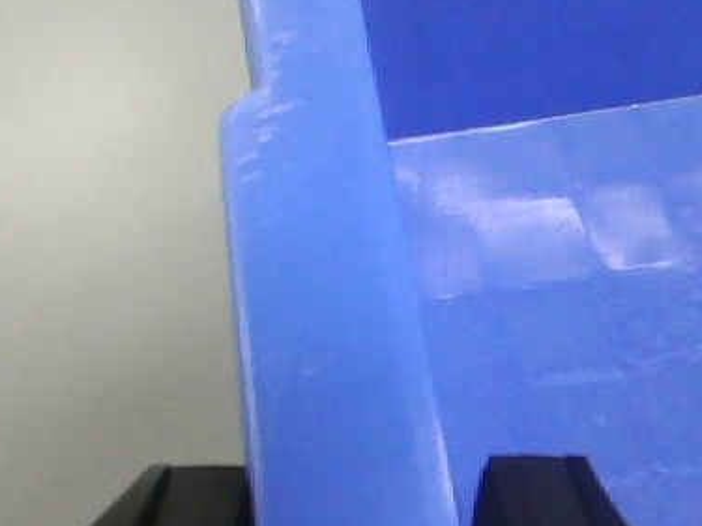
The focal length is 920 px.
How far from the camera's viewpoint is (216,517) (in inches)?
3.69

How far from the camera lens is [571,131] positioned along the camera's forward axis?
308mm

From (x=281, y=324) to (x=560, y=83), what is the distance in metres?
0.22

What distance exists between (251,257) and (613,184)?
0.726 feet

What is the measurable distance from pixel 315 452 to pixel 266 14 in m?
0.06

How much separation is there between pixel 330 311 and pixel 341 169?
0.02 meters

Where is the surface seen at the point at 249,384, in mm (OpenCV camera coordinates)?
(-11, 13, 97)

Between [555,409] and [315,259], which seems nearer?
[315,259]

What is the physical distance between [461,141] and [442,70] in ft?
0.12

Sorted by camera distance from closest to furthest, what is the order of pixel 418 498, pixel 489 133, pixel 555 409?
pixel 418 498, pixel 555 409, pixel 489 133

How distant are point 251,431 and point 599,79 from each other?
232mm

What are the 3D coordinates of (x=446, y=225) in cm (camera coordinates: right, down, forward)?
(3.1, -1.2, 29.7)

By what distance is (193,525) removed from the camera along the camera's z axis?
0.306 feet

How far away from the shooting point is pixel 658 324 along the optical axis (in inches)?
11.10

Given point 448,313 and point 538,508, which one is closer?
point 538,508

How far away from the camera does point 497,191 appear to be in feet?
0.99

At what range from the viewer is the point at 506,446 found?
265mm

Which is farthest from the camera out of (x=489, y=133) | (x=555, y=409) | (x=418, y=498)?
(x=489, y=133)

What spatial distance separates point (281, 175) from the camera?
109 millimetres

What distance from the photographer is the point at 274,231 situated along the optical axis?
0.11 metres

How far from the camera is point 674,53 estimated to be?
0.29 m

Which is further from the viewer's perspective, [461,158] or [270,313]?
[461,158]

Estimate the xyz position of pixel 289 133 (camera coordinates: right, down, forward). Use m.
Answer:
(-0.007, -0.016, 0.111)
